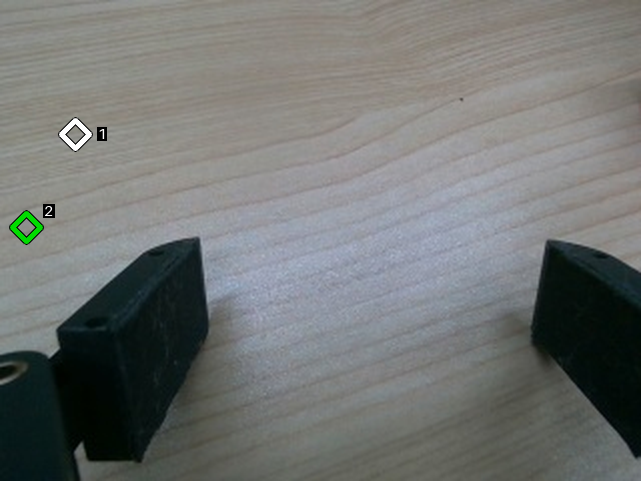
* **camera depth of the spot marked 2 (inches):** 5
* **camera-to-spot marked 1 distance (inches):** 5
